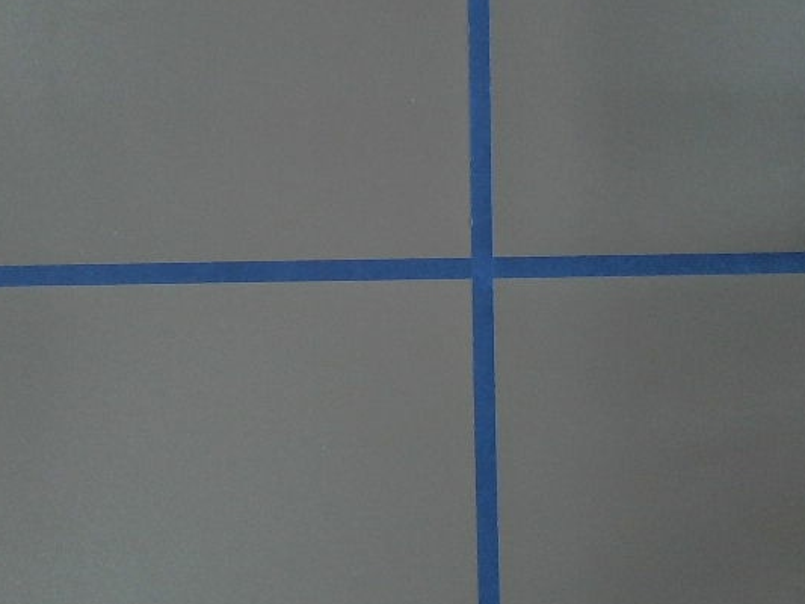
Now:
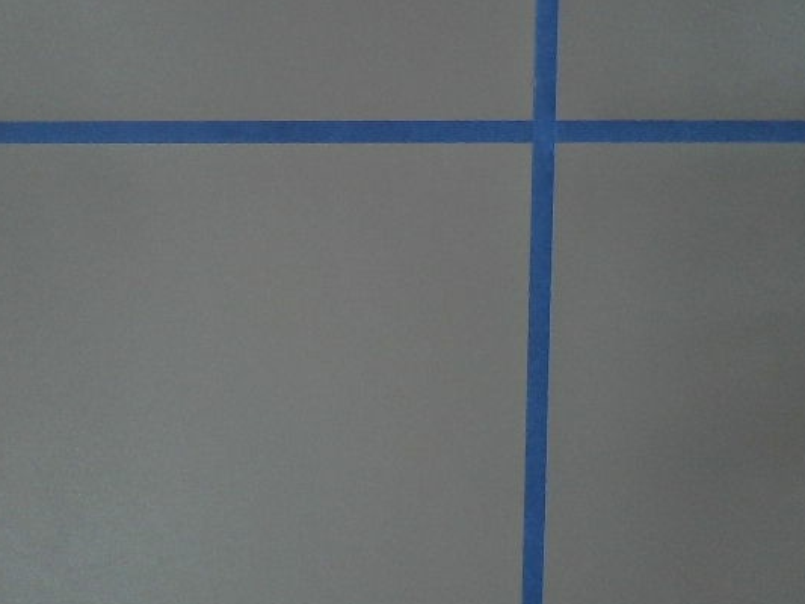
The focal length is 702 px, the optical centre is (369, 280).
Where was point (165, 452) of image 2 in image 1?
[119, 587]
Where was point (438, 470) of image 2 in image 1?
[391, 602]
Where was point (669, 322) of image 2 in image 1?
[613, 450]
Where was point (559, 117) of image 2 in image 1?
[496, 253]
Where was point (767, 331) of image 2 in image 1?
[710, 457]
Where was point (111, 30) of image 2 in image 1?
[72, 180]
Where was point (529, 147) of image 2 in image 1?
[468, 282]
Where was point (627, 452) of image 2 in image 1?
[578, 581]
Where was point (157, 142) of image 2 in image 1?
[114, 283]
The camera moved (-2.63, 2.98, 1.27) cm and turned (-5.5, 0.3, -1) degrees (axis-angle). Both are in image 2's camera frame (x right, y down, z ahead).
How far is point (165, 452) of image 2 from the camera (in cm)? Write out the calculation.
In image 1: (119, 587)
Lens distortion: small
With the camera's turn undone = (119, 587) rotated by (5.5, -0.3, 1) degrees = (119, 506)
Disparity in y = 506 − 452 = 54 px
Pixels from centre = 506 − 280 = 226 px
Depth = (focal length × move down − pixels from centre × move ahead) / disparity = (702 × 2.98 − 226 × 1.27) / 54 = (2091.96 − 287.02) / 54 = 1804.94 / 54 = 33.4 cm
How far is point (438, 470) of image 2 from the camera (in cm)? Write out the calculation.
In image 1: (391, 602)
Lens distortion: small
With the camera's turn undone = (391, 602) rotated by (5.5, -0.3, 1) degrees = (382, 524)
Disparity in x = 382 − 438 = -56 px
Pixels from centre = 382 − 369 = 13 px
Depth = (focal length × move right − pixels from centre × move ahead) / disparity = (702 × (-2.63) − 13 × 1.27) / (-56) = (-1846.26 − 16.51) / (-56) = -1862.77 / (-56) = 33.3 cm
